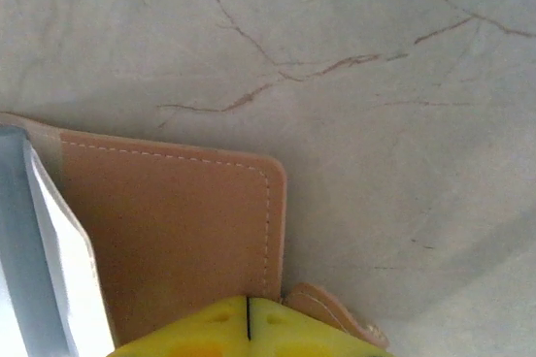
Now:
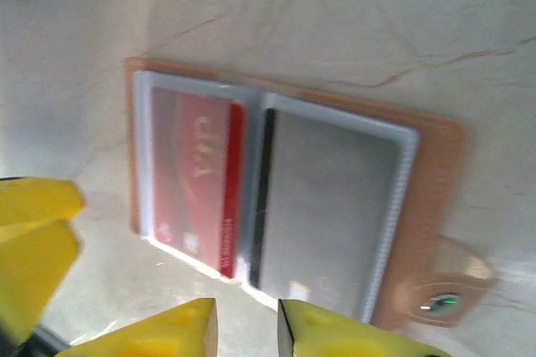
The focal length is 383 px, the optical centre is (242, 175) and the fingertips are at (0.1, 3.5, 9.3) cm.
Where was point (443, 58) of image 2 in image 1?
[311, 67]
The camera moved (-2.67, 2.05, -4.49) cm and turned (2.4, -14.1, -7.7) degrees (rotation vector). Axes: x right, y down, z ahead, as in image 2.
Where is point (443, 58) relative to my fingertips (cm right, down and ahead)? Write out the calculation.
Same point in image 1: (311, 67)
Lens distortion: small
With the camera's turn undone = (311, 67) rotated by (-2.4, 14.1, 7.7) degrees = (428, 93)
Disparity in y = 93 - 58 = 35 px
Pixels from centre = 93 - 175 = -82 px
Depth = (focal length * move down - pixels from centre * move ahead) / disparity = (383 * 2.05 - (-82) * (-4.49)) / 35 = (785.15 - 368.18) / 35 = 416.97 / 35 = 11.9 cm
Right of the camera = (x - centre x) * depth / focal length = (443 - 242) * 11.9 / 383 = 6.2 cm
Down from the camera = (y - centre y) * depth / focal length = (58 - 175) * 11.9 / 383 = -3.6 cm
Offset = (right, down, depth) - fingertips = (6.2, -3.6, 11.9) - (0.1, 3.5, 9.3) = (6.1, -7.1, 2.6) cm
Would the fingertips close on that exact spot? no
